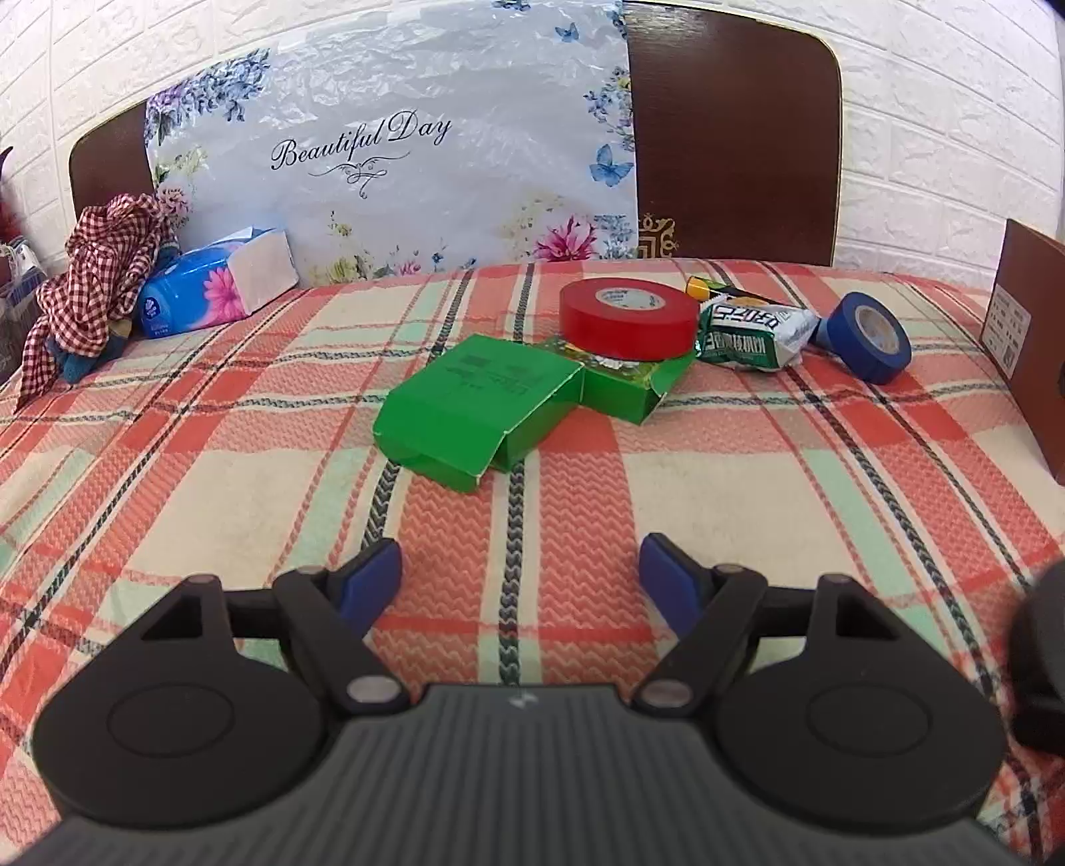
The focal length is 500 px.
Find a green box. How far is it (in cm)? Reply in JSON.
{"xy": [476, 410], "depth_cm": 18.9}
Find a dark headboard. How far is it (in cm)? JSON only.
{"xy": [733, 146], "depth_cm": 35.9}
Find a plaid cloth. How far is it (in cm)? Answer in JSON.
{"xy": [267, 479], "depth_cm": 19.4}
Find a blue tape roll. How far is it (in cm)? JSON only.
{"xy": [866, 336], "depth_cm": 22.9}
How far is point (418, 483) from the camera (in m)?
0.188
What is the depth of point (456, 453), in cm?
17.9
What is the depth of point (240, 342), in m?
0.316
